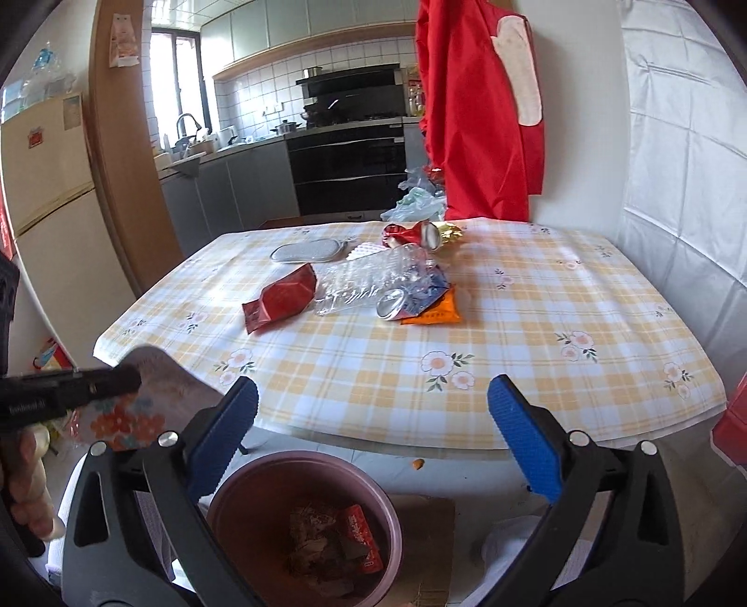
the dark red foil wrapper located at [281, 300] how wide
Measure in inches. 2.3 in
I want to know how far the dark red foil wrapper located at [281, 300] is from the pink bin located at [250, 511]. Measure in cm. 33.7 cm
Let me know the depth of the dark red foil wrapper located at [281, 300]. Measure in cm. 42.5 cm
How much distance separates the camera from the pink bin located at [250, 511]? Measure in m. 0.313 m
